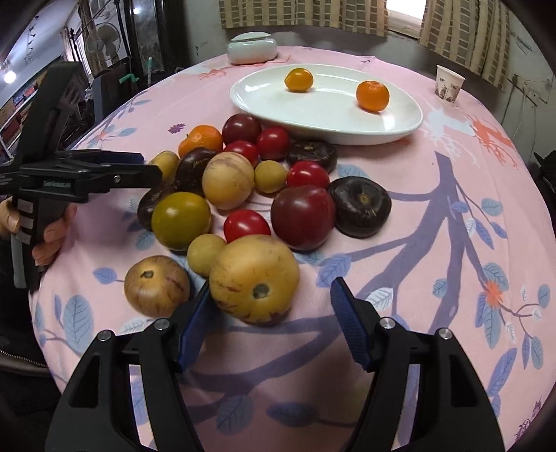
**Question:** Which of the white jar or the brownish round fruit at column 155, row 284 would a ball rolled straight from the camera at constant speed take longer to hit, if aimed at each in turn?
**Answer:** the white jar

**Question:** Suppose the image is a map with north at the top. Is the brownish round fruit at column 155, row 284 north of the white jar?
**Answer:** no

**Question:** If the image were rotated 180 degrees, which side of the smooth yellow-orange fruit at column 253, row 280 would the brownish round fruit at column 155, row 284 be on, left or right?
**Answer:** right

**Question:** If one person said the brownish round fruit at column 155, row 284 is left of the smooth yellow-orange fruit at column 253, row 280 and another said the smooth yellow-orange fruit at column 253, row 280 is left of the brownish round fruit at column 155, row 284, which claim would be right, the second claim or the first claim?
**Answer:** the first claim

